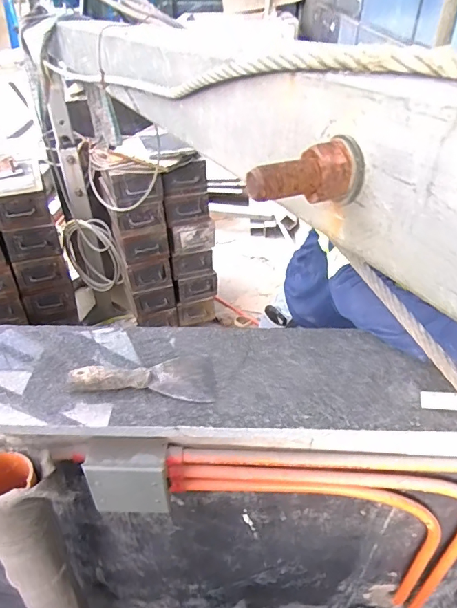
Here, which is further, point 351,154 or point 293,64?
point 293,64

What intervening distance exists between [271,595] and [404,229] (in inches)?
42.44

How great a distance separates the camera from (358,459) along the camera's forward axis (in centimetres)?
63.1

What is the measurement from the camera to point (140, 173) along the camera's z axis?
1.936m

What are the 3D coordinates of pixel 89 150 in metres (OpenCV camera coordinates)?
(-0.650, -0.701, 2.071)

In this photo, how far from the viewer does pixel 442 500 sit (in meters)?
0.705

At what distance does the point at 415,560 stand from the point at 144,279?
168.7cm

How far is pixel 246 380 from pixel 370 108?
0.455 metres

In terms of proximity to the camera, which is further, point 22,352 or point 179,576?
point 179,576

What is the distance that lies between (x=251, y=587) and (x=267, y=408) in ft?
2.112

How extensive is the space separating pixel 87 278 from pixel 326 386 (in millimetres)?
1727

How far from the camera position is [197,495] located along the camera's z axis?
2.383 feet

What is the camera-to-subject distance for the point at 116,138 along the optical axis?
1.195 m

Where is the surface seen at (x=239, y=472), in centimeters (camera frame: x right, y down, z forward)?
(1.7, 26.2, 64.1)

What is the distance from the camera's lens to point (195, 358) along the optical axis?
642 mm

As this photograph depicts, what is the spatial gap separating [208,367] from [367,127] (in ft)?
1.545

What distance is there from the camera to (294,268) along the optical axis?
121.3 cm

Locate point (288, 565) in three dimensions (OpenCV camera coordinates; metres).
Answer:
(0.127, 0.561, 0.874)

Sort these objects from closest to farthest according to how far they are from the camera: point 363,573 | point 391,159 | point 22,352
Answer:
1. point 391,159
2. point 22,352
3. point 363,573

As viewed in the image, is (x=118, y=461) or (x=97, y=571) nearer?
(x=118, y=461)

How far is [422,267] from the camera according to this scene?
18.4 cm

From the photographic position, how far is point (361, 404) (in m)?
0.569

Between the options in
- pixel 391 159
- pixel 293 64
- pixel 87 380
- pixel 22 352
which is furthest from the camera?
pixel 22 352
